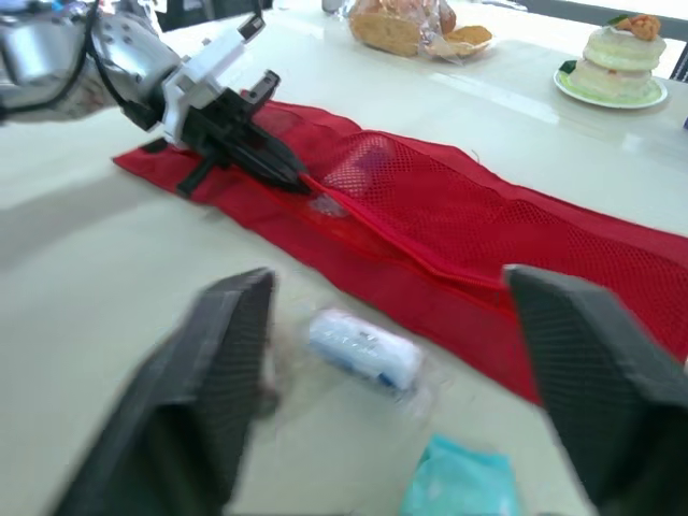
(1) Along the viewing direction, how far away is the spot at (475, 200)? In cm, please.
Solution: The depth is 33.6 cm.
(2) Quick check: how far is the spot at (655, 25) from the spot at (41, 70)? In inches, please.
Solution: Best guess: 22.7 in.
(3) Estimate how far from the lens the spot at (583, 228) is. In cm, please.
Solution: That's 31.3 cm.
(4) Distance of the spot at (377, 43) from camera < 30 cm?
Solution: No.
